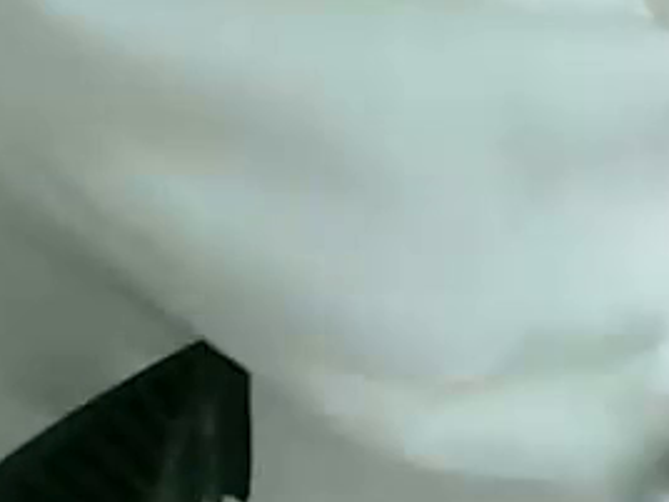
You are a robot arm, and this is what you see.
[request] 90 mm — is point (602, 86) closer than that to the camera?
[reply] No
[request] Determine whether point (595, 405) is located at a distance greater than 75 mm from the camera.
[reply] Yes
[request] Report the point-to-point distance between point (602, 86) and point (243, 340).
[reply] About 51 mm
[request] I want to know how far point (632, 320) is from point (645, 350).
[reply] About 4 mm
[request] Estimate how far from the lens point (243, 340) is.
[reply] About 134 mm
